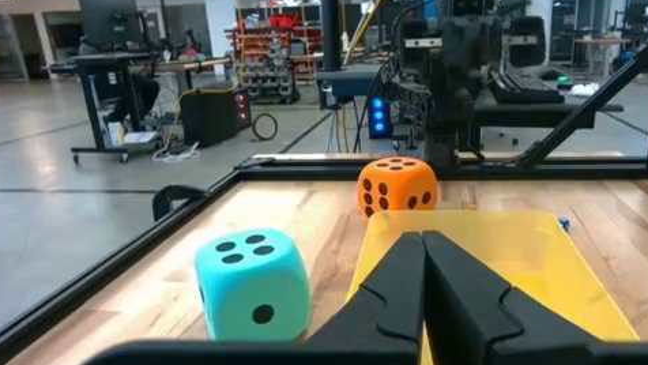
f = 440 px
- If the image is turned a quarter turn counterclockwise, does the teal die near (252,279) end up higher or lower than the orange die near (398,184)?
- lower
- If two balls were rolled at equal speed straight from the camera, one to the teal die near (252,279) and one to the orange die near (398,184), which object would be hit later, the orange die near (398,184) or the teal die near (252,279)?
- the orange die
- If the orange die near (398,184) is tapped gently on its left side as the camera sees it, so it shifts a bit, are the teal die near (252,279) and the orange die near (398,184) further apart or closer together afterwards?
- further apart
